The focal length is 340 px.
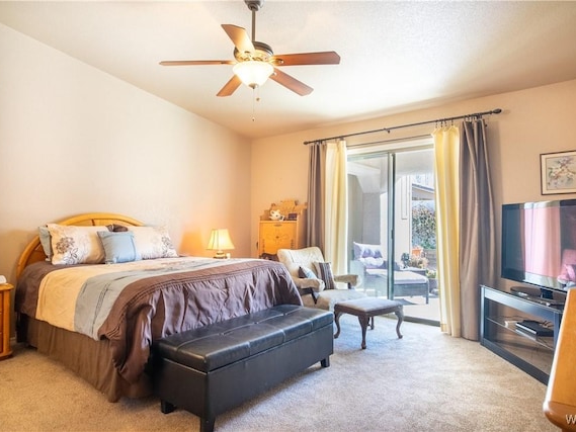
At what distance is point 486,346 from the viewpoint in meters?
3.28

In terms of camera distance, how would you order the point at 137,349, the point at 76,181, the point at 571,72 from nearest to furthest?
the point at 137,349, the point at 571,72, the point at 76,181

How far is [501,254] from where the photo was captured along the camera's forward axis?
3407 millimetres

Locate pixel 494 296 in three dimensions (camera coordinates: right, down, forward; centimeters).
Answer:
(193, 75, 316)

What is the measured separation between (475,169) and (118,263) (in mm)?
3703

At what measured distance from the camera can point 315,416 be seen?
6.81ft

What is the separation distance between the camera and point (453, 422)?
2.01 m

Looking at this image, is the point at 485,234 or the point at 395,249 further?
the point at 395,249

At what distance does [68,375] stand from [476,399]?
2.91 meters

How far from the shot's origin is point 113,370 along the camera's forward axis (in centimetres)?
211

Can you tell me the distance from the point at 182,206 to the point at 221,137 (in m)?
1.32

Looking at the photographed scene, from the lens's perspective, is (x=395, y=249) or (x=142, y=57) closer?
(x=142, y=57)

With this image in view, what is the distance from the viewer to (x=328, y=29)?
2.70m

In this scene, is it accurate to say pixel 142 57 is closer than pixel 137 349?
No

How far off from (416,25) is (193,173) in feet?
11.1

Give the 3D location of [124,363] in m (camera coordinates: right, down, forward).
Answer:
(-0.95, 0.86, 2.04)

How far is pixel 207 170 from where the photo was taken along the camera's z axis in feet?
16.8

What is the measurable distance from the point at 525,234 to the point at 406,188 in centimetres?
165

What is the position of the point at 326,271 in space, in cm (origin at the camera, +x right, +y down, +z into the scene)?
(48, 68, 422)

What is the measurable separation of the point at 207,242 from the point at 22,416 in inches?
124

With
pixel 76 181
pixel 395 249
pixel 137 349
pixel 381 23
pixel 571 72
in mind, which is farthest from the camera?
pixel 395 249

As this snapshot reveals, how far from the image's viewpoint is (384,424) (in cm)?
199

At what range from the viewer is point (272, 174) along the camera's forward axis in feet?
18.7
